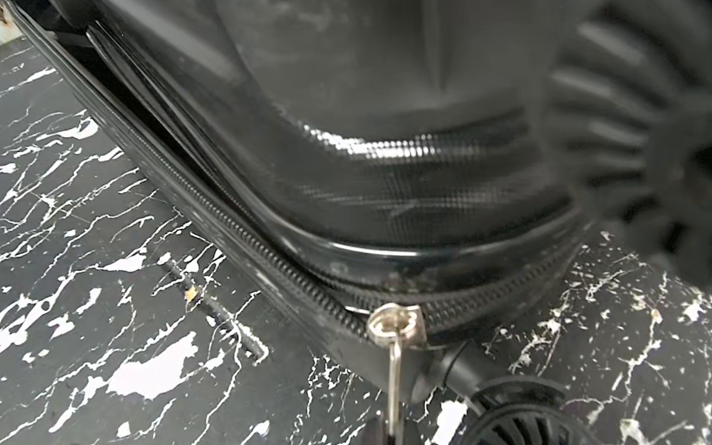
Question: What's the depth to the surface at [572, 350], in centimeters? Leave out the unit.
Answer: 18.3

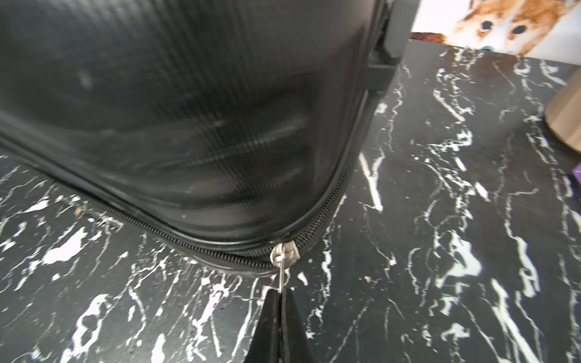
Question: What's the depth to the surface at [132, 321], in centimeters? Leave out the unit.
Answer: 17.9

